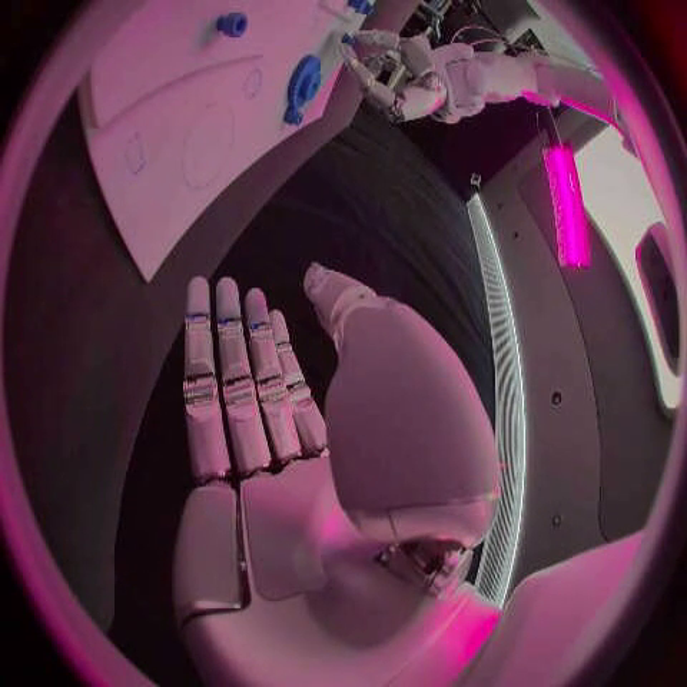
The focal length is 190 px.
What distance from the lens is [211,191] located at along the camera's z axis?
14.7cm
